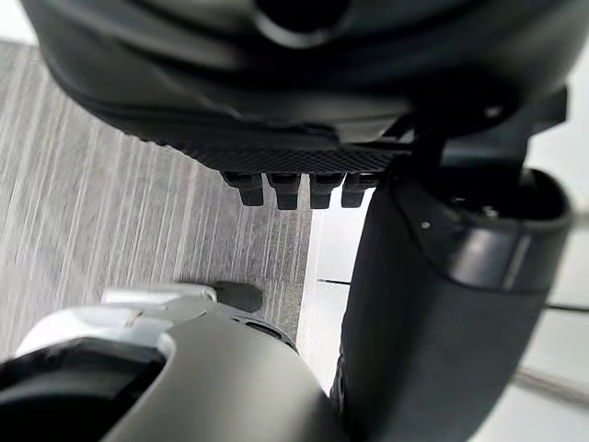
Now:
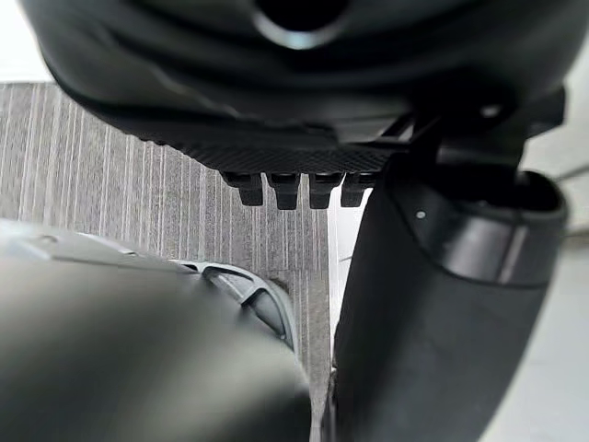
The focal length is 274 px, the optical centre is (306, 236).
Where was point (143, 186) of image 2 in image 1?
[128, 172]
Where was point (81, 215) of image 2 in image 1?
[57, 191]
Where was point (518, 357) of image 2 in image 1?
on the gripper
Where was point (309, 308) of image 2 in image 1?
[279, 318]
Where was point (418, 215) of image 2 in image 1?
on the gripper
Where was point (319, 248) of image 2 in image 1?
[298, 260]
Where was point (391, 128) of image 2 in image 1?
on the gripper
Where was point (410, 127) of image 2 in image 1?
on the gripper
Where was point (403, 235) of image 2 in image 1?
on the gripper
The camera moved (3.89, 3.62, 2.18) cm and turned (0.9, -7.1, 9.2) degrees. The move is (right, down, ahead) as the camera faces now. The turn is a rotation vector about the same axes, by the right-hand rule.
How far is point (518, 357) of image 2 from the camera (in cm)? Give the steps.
Same point in image 1: it moves with the camera, so can't triangulate
Depth by eye ≈ 4.9 cm
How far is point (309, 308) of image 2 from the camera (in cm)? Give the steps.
Same point in image 1: (279, 318)
Lens distortion: small
Corrected for the turn = (279, 318) rotated by (-0.9, 7.1, -9.2) degrees = (327, 323)
Parallax in x = 327 − 309 = 18 px
Pixels from centre = 327 − 306 = 21 px
Depth = (focal length × move right − pixels from centre × move ahead) ÷ parallax = (274 × 3.89 − 21 × 2.18) ÷ 18 = (1065.86 − 45.78) ÷ 18 = 1020.08 ÷ 18 = 56.7 cm
